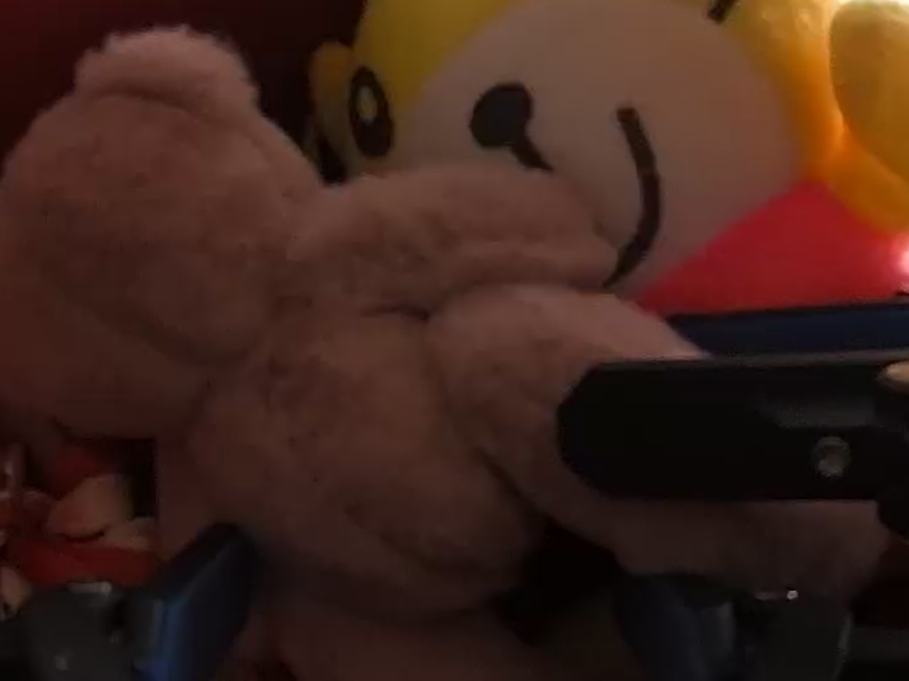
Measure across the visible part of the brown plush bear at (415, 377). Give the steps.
Physical size ~ 7.2 cm
Edge pixels: (257, 538), (584, 207)
Size in the image = sqrt((584 - 257)**2 + (538 - 207)**2) = 465 px
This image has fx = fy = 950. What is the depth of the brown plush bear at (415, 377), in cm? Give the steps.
Depth = focal length * physical size / size in the image = 950 * 7.2 / 465 = 14.7 cm
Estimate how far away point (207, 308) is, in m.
0.138
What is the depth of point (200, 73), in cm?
14.4
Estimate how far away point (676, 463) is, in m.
0.113
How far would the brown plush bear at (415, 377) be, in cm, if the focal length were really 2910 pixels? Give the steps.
Depth = focal length * physical size / size in the image = 2910 * 7.2 / 465 = 45.1 cm
